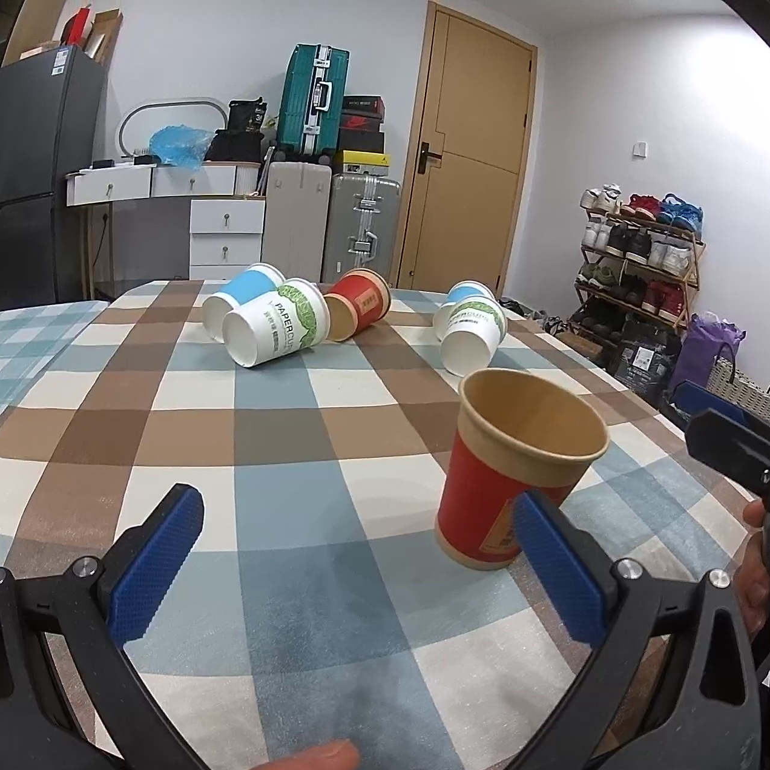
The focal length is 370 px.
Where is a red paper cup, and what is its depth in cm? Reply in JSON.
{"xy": [516, 416], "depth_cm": 18.5}
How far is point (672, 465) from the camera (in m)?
0.26
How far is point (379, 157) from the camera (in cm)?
168.3
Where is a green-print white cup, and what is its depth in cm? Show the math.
Position in the image: (284, 321)
Edge pixels: (223, 338), (326, 304)
Apparent span = √((326 - 223)² + (338 - 304)²) = 108 px
Actual span ≈ 10.3 cm
Distance from the camera = focal length · actual span / apparent span = 370 · 10.3 / 108 = 35.3 cm
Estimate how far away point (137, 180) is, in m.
1.27
